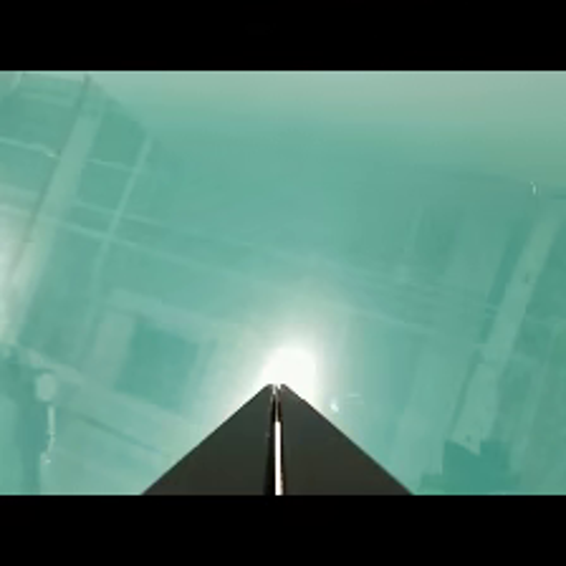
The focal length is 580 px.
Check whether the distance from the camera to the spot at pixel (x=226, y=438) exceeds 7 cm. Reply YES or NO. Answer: YES
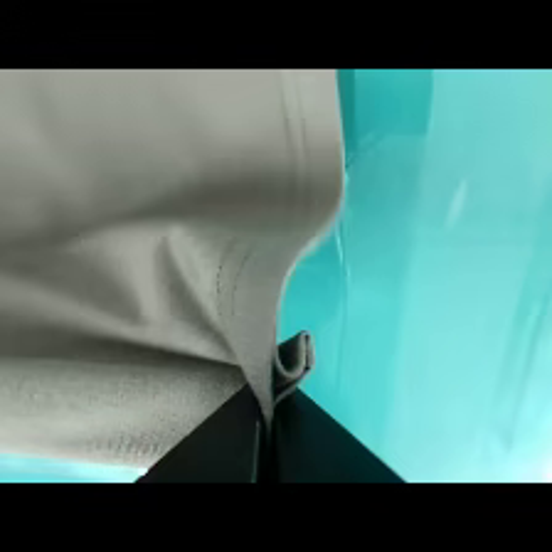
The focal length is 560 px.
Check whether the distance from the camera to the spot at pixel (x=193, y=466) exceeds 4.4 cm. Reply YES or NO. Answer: YES
